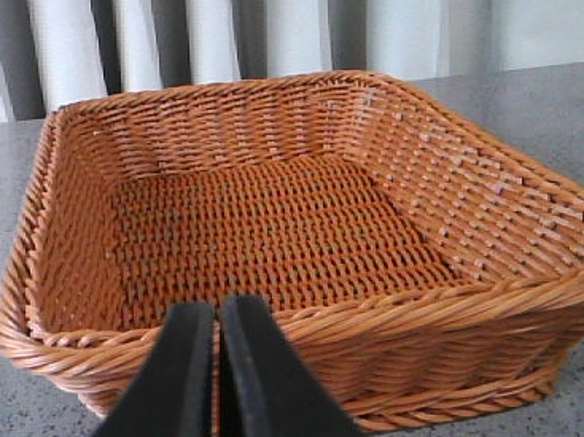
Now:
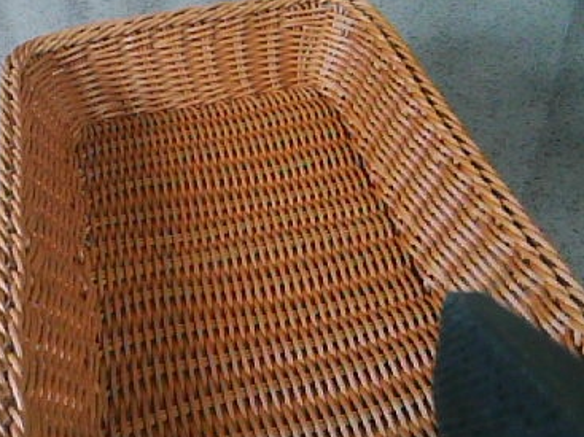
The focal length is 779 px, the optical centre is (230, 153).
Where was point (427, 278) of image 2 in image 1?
[456, 264]
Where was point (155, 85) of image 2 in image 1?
[188, 148]
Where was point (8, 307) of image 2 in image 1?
[33, 227]
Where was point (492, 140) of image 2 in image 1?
hidden
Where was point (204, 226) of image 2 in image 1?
[231, 240]
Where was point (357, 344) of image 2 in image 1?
hidden
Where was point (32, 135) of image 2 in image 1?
[70, 159]
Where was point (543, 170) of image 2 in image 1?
hidden
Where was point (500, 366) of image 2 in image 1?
on the gripper
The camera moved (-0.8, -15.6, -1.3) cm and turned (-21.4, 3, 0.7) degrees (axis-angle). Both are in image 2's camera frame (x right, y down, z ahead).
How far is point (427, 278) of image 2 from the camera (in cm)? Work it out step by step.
In image 1: (456, 264)
Lens distortion: small
Corrected for the turn = (456, 264) rotated by (21.4, -3, -0.7) degrees = (415, -33)
Disparity in y = -33 - 278 = -311 px
Pixels from centre = -33 - 153 = -186 px
Depth = (focal length × move down - pixels from centre × move ahead) / disparity = (779 × (-15.6) - (-186) × (-1.3)) / (-311) = (-12152.4 - 241.8) / (-311) = -12394.2 / (-311) = 39.9 cm
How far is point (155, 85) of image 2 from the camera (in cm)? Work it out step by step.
In image 1: (188, 148)
Lens distortion: small
Corrected for the turn = (188, 148) rotated by (21.4, -3, -0.7) degrees = (140, -158)
Disparity in y = -158 - 85 = -243 px
Pixels from centre = -158 - 153 = -311 px
Depth = (focal length × move down - pixels from centre × move ahead) / disparity = (779 × (-15.6) - (-311) × (-1.3)) / (-243) = (-12152.4 - 404.3) / (-243) = -12556.7 / (-243) = 51.7 cm
